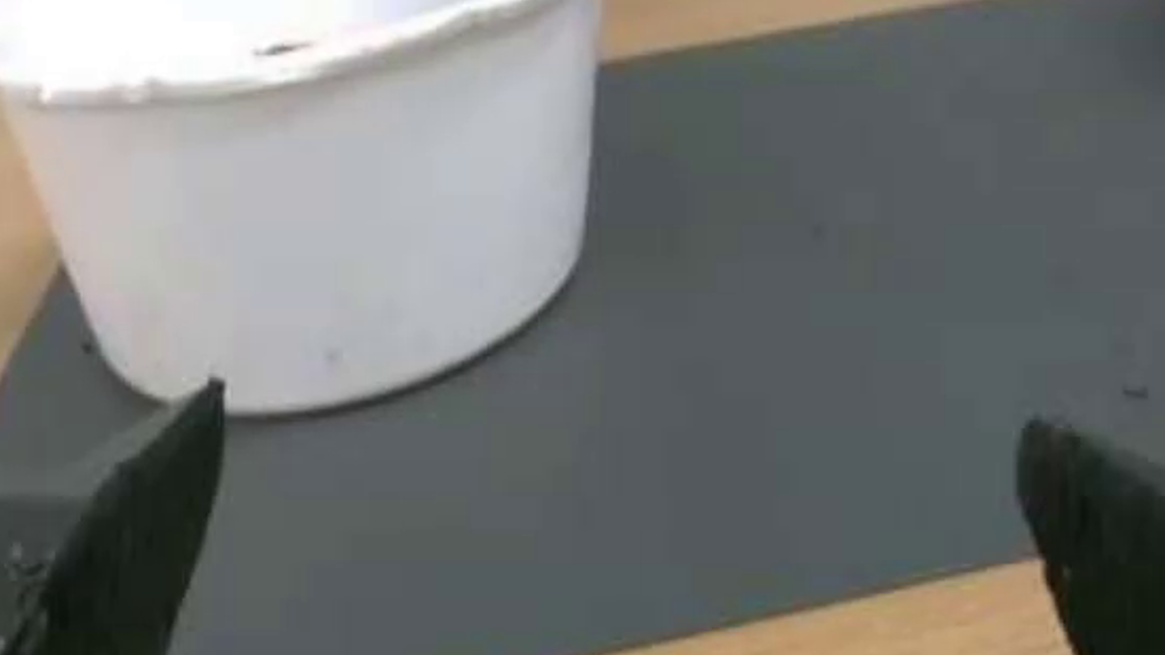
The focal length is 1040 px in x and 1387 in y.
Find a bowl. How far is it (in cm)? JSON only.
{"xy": [308, 147], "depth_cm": 28.2}
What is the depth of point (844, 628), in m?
0.24
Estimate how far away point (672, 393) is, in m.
0.32
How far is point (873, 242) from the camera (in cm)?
38.3
